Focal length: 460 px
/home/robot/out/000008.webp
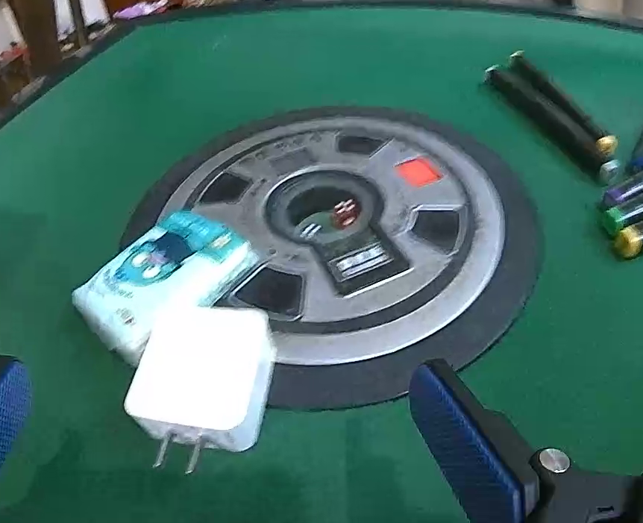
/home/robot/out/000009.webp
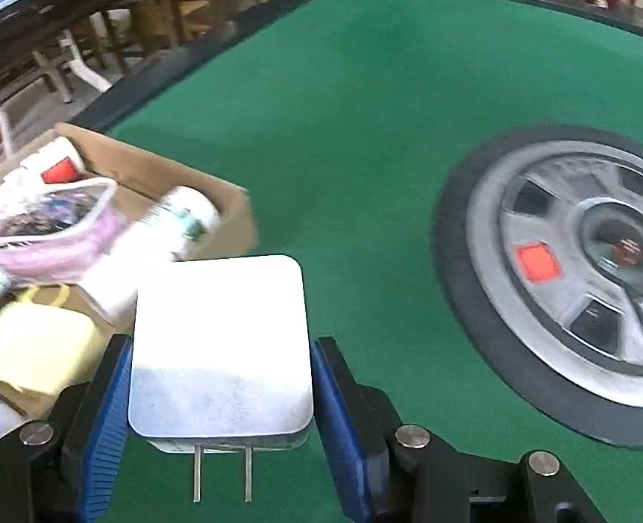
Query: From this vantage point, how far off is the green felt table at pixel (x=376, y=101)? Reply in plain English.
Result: 34.2 cm or so.
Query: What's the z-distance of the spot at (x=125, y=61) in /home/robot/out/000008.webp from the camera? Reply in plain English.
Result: Roughly 48.8 cm from the viewpoint.
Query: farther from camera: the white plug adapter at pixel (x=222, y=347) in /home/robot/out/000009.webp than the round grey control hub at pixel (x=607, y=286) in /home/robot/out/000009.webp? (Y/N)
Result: N
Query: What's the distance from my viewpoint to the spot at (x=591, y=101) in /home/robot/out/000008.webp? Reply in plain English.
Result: Roughly 31.3 cm from the viewpoint.
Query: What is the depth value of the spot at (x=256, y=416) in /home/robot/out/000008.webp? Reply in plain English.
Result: It's roughly 16.1 cm from the lens.
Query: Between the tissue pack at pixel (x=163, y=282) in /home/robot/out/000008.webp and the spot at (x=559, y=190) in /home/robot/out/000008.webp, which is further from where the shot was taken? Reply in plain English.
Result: I think the spot at (x=559, y=190) in /home/robot/out/000008.webp.
